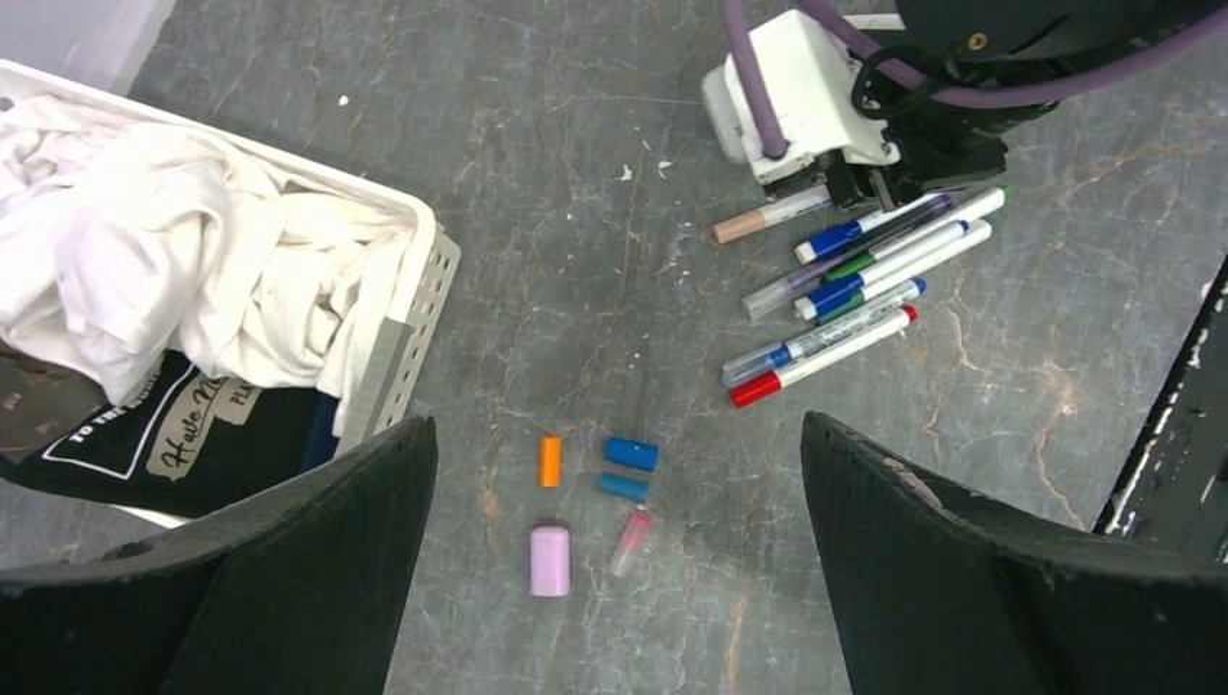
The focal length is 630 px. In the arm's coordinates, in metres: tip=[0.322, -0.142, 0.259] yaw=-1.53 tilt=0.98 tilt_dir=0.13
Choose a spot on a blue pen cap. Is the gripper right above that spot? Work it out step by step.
Blue pen cap: pixel (629, 452)
Spot straight below the gripper: (670, 412)
Error right in the image ≈ -0.024 m
Error up in the image ≈ -0.024 m
Image right, in the arm's axes = (cos(yaw), sin(yaw)) = (cos(-1.53), sin(-1.53)) = (0.041, -0.999)
Image up, in the arm's axes = (-sin(yaw), cos(yaw)) = (0.999, 0.041)
Move = error right * image right + error up * image up = -0.024 * (0.041, -0.999) + (-0.024) * (0.999, 0.041) = (-0.025, 0.023) m
New position = tip + move = (0.322, -0.142) + (-0.025, 0.023) = (0.297, -0.119) m
Length of the move = sqrt((-0.025)^2 + 0.023^2) = 0.034 m
Lined up (within 0.02 m)? 0.034 >= 0.02, so no
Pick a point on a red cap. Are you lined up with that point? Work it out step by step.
Red cap: pixel (760, 387)
Spot straight below the gripper: (670, 412)
Error right in the image ≈ 0.056 m
Error up in the image ≈ 0.015 m
Image right, in the arm's axes = (cos(yaw), sin(yaw)) = (cos(-1.53), sin(-1.53)) = (0.041, -0.999)
Image up, in the arm's axes = (-sin(yaw), cos(yaw)) = (0.999, 0.041)
Move = error right * image right + error up * image up = 0.056 * (0.041, -0.999) + 0.015 * (0.999, 0.041) = (0.017, -0.055) m
New position = tip + move = (0.322, -0.142) + (0.017, -0.055) = (0.339, -0.197) m
Length of the move = sqrt(0.017^2 + (-0.055)^2) = 0.058 m
Lined up (within 0.02 m)? 0.058 >= 0.02, so no
